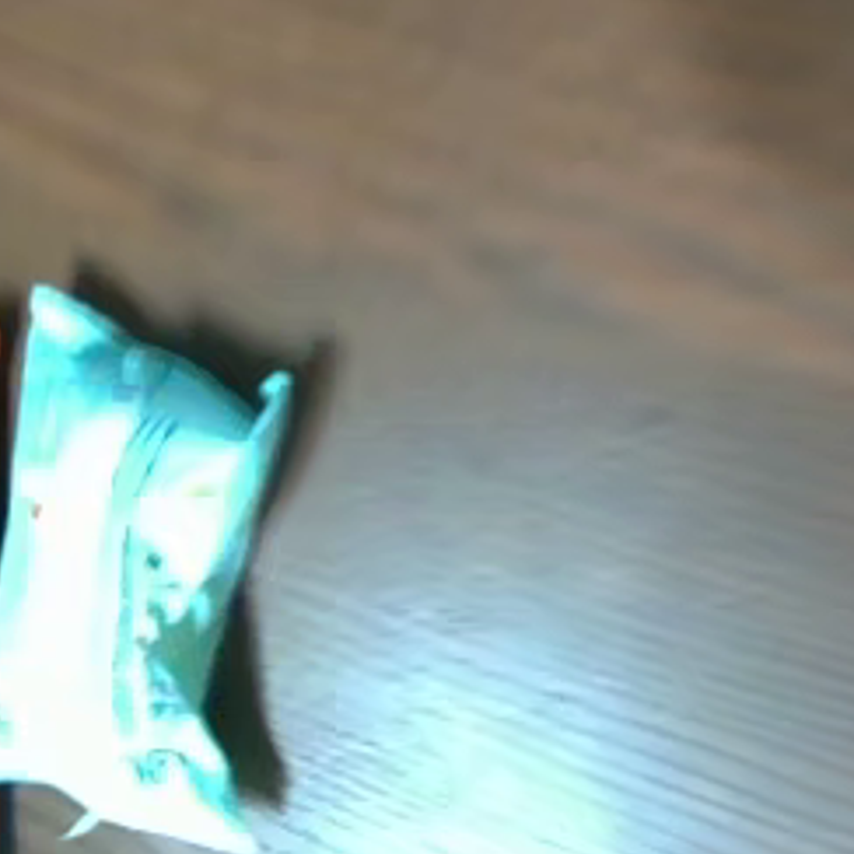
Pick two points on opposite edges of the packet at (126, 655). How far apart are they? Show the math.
Real span ≈ 10.9 cm
Edges: (97, 821), (179, 363)
Span in the image = √((179 - 97)² + (821 - 363)²) = 465 px
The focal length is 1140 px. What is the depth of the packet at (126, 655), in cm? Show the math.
Depth = focal length × real span / span in the image = 1140 × 10.9 / 465 = 26.7 cm
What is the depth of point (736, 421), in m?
0.237
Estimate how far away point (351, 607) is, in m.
0.271
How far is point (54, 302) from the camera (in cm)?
28.5
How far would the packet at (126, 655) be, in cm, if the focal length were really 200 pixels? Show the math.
Depth = focal length × real span / span in the image = 200 × 10.9 / 465 = 4.7 cm
